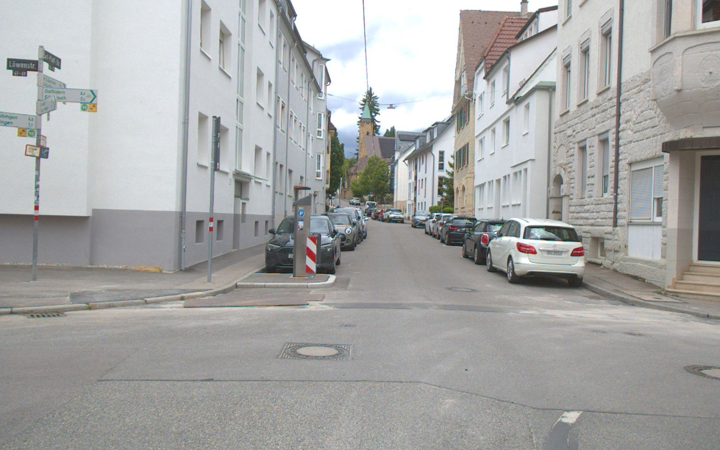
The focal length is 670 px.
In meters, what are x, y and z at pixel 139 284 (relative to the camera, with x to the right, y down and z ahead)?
(-4.25, 1.09, 13.01)

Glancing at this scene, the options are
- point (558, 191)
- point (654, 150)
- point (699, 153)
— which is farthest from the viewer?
point (558, 191)

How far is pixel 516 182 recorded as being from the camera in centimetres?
3340

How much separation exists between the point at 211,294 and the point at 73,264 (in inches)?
187

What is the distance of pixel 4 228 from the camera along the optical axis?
15089 millimetres

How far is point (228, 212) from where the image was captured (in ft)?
67.5

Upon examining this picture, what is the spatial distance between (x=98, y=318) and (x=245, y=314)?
204 centimetres

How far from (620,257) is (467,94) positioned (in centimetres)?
3444

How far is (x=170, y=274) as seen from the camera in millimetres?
14799

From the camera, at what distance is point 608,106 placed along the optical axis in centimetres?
1997

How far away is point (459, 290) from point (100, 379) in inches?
360

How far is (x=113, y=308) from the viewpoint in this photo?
415 inches

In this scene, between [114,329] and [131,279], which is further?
[131,279]

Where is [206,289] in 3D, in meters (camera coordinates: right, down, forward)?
(-2.88, 1.16, 12.63)

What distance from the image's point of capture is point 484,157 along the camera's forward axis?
42.7m

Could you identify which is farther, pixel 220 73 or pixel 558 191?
pixel 558 191

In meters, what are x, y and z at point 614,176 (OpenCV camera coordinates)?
(7.44, -1.34, 19.39)

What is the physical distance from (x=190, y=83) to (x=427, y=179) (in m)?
64.8

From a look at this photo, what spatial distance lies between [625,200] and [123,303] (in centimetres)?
1367

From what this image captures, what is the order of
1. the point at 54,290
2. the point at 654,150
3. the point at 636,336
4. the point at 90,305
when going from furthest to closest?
the point at 654,150, the point at 54,290, the point at 90,305, the point at 636,336

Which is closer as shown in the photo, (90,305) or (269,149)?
(90,305)

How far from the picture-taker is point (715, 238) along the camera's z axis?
587 inches

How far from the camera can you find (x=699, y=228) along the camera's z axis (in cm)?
1513
